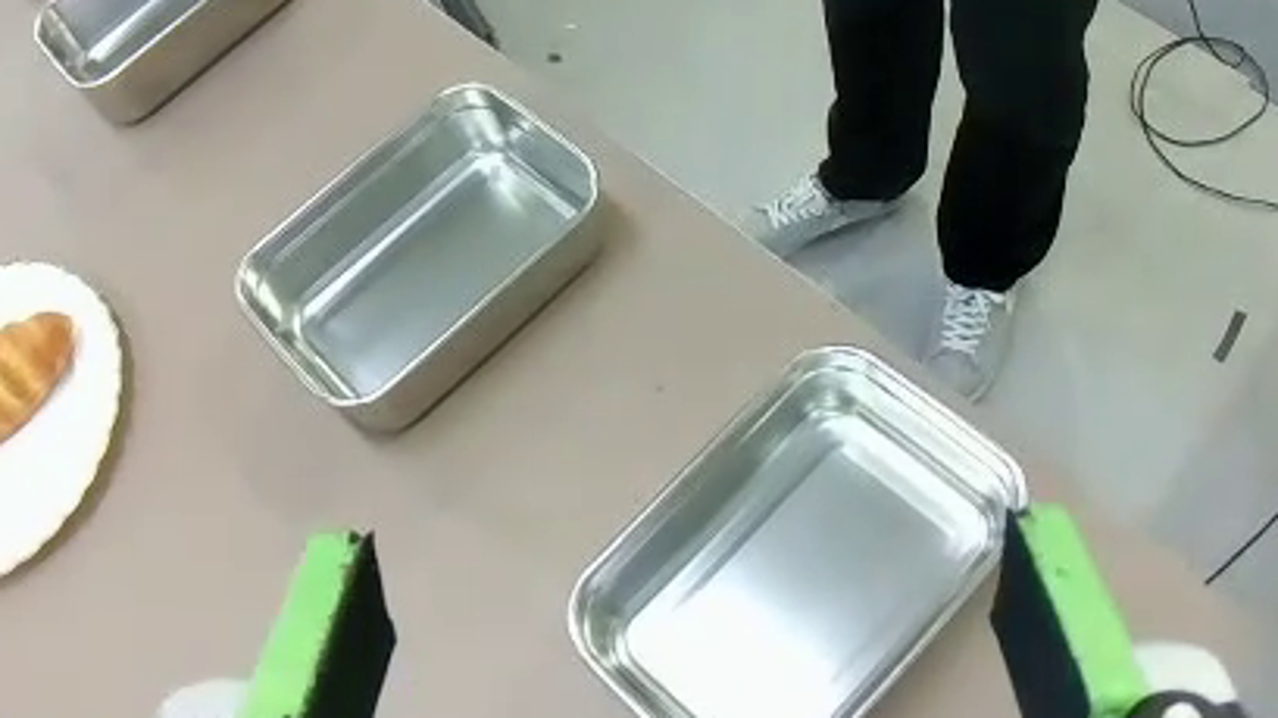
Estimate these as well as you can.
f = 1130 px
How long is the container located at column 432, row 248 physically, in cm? 19.2
